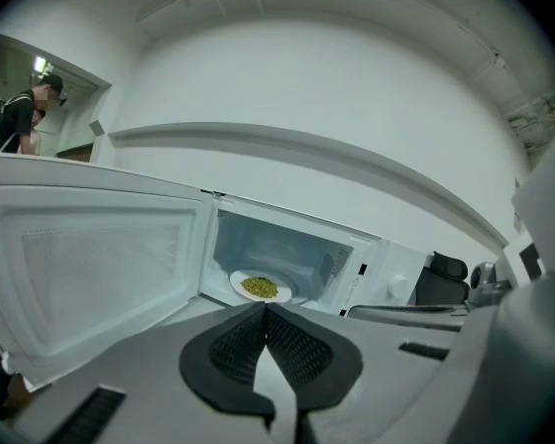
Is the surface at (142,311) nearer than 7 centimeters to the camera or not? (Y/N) N.
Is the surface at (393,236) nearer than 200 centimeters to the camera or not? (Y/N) Y.
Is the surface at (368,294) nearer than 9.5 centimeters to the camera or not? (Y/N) N.
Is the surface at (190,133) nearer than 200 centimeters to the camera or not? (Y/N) Y.
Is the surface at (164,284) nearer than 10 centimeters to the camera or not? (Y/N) N.
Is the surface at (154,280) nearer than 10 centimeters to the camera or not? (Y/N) N.
